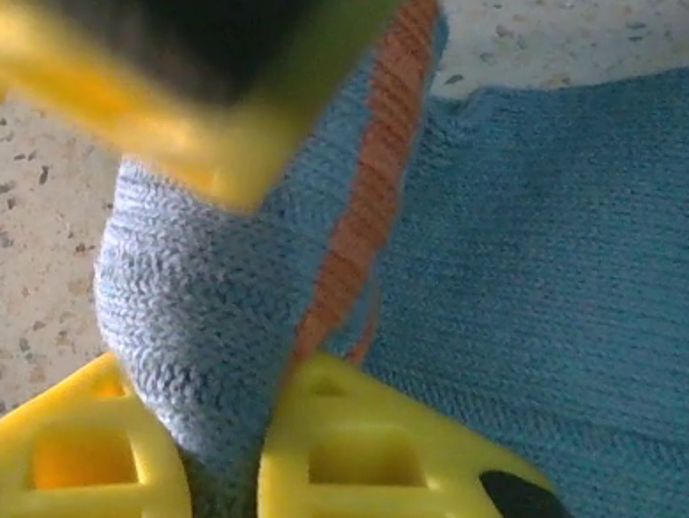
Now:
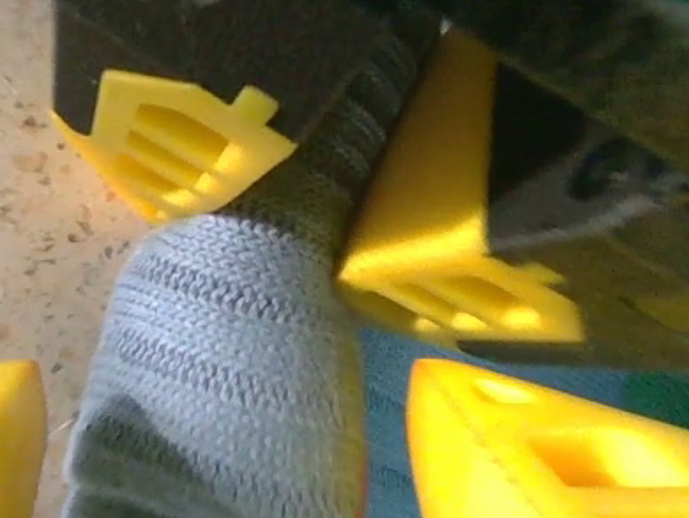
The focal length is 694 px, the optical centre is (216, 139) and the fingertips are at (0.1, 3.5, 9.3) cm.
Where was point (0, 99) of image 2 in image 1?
[57, 235]
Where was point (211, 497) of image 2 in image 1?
out of view
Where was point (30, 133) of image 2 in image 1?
[81, 257]
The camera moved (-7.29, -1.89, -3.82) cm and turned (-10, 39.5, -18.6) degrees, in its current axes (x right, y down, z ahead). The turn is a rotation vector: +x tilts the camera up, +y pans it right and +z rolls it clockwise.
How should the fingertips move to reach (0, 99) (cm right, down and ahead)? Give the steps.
Match in image 1: (57, 235)
Lens distortion: small
With the camera's turn undone = (57, 235) rotated by (10, -39.5, 18.6) degrees = (-692, -72)
Parallax in x = -692 − 0 = -692 px
Pixels from centre = -692 − 216 = -908 px
Depth = (focal length × move right − pixels from centre × move ahead) ÷ parallax = (694 × (-7.29) − (-908) × (-3.82)) ÷ (-692) = (-5059.26 − 3468.56) ÷ (-692) = -8527.82 ÷ (-692) = 12.3 cm
Right of the camera = (x − centre x) × depth ÷ focal length = (0 − 216) × 12.3 ÷ 694 = -3.8 cm
Down from the camera = (y − centre y) × depth ÷ focal length = (99 − 139) × 12.3 ÷ 694 = -0.7 cm
Offset = (right, down, depth) − fingertips = (-3.8, -0.7, 12.3) − (0.1, 3.5, 9.3) = (-3.9, -4.2, 3.0) cm
Would the fingertips close on that exact spot? no
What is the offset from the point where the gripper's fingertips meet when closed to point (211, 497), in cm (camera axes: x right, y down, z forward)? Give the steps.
Match in image 1: out of view, so can't triangulate
Estimated depth ≈ 8.5 cm
Right of the camera = (x − centre x) × depth ÷ focal length = (211 − 216) × 8.5 ÷ 694 = -0.1 cm
Down from the camera = (y − centre y) × depth ÷ focal length = (497 − 139) × 8.5 ÷ 694 = 4.4 cm
Offset = (right, down, depth) − fingertips = (-0.1, 4.4, 8.5) − (0.1, 3.5, 9.3) = (-0.2, 0.9, -0.8) cm
Would the fingertips close on that exact spot? yes
